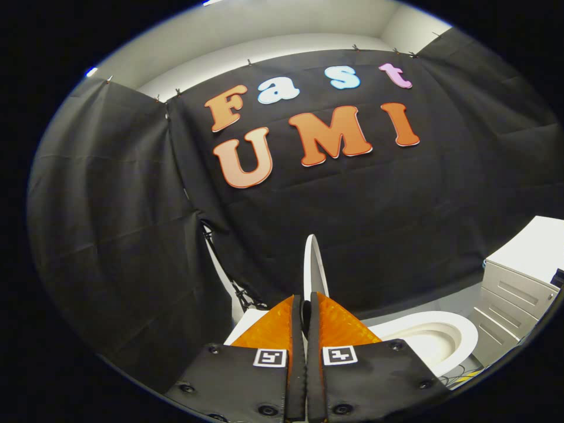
Q1. how far apart point 261,256 and the dark cloth wall @ 393,224
[A] 82 cm
[B] 128 cm
A1. [A] 82 cm

Q2. Find the distance between point 208,259 and point 175,279.
[A] 21 cm
[B] 33 cm
[C] 13 cm
A2. [B] 33 cm

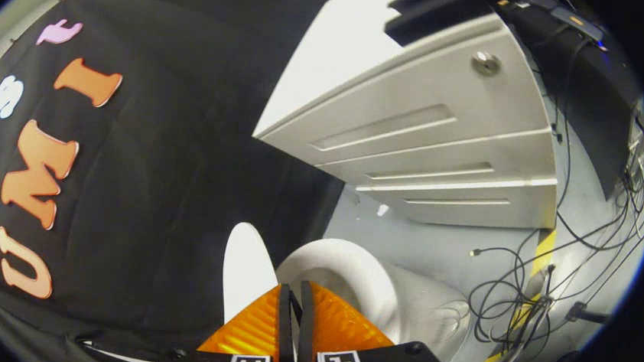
Q3. how far apart point 105,312 and point 168,232
[A] 58 cm
[B] 125 cm
[C] 85 cm
A3. [A] 58 cm

Q4. Find the distance between point 219,52 and point 98,205.
[A] 89 cm
[B] 170 cm
A4. [A] 89 cm

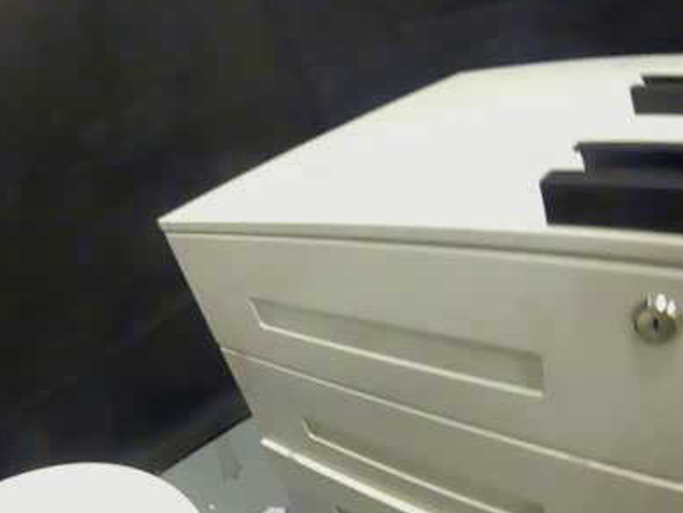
Q5. how far apart point 209,211 and point 6,2
[A] 132 cm
[B] 78 cm
A5. [B] 78 cm

Q6. Find the distance between point 194,13 and point 246,350.
[A] 64 cm
[B] 92 cm
A6. [B] 92 cm

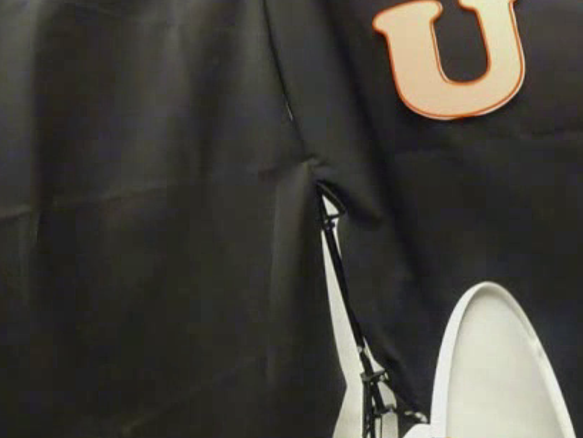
Q7. how far apart the thin black stand @ 355,328 and point 218,358
[A] 113 cm
[B] 26 cm
[C] 54 cm
[D] 234 cm
A7. [C] 54 cm

Q8. Find the distance between point 251,318 and point 173,211.
[A] 31 cm
[B] 48 cm
A8. [A] 31 cm

